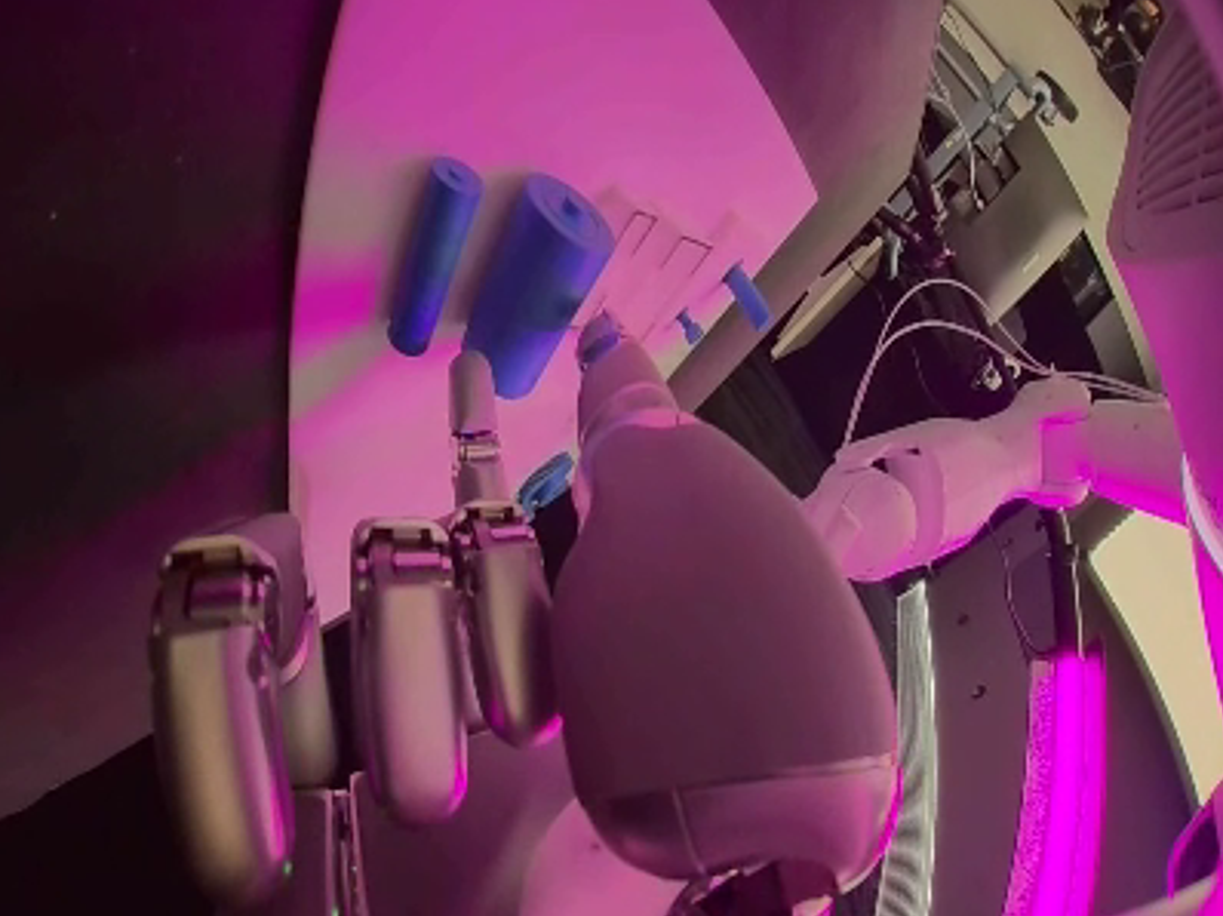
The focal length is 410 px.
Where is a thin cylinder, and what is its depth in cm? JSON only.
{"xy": [434, 250], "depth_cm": 9.9}
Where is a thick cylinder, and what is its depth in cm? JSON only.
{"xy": [533, 281], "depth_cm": 11.8}
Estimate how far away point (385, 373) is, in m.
0.146
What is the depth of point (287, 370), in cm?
11.5
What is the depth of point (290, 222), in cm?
8.3
